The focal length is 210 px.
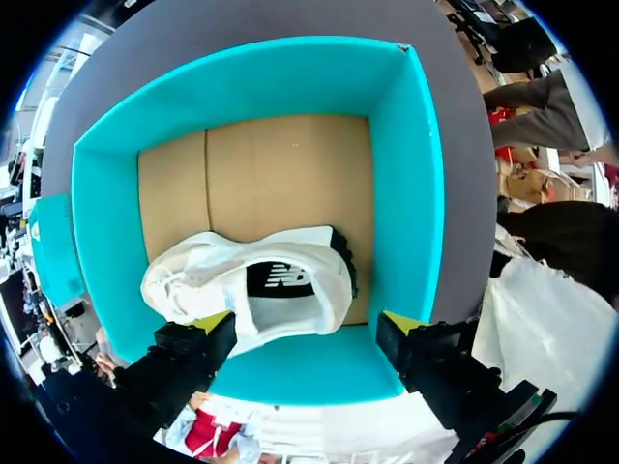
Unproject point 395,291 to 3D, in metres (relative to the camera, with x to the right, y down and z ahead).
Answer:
(0.082, 0.051, 0.174)

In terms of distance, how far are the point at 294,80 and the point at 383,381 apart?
0.963ft

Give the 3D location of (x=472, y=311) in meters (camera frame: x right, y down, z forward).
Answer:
(0.312, 0.142, 0.274)

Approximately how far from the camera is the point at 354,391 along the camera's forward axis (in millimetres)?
153

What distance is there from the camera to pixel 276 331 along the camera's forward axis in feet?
0.58

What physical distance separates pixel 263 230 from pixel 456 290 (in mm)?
318

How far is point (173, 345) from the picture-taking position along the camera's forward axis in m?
0.06

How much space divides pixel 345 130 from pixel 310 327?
8.68 inches

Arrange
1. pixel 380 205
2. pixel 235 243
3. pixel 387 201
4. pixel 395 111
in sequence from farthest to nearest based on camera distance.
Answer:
pixel 235 243 → pixel 380 205 → pixel 387 201 → pixel 395 111

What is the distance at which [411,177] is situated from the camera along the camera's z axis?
0.13 m

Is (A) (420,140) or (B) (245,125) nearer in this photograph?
(A) (420,140)

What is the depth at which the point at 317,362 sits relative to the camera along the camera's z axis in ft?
0.65

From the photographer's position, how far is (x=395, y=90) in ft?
0.41

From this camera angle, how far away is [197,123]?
200mm

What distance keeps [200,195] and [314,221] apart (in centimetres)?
15.6

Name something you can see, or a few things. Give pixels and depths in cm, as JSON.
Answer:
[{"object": "sneaker", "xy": [262, 286], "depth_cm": 22.1}, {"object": "box", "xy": [406, 193], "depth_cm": 14.4}]

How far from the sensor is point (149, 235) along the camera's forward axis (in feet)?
0.86

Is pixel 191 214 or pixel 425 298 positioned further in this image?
pixel 191 214
